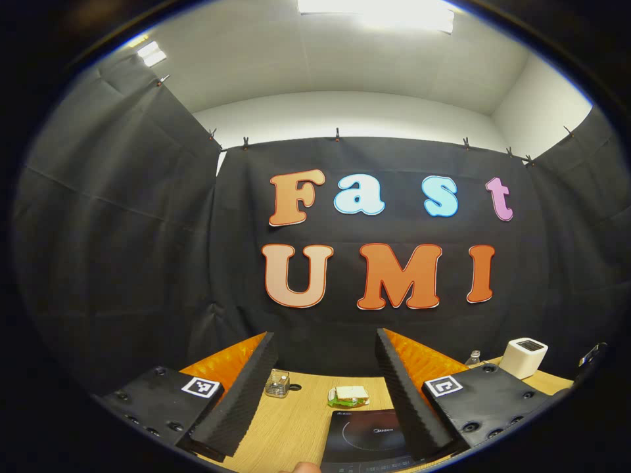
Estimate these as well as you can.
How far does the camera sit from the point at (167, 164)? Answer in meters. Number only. 0.626
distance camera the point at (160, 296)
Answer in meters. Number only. 0.538
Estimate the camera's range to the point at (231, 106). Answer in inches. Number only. 68.5
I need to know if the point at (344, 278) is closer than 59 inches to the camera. Yes.
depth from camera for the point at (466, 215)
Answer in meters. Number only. 0.730
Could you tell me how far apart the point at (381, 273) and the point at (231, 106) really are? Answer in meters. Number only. 2.346
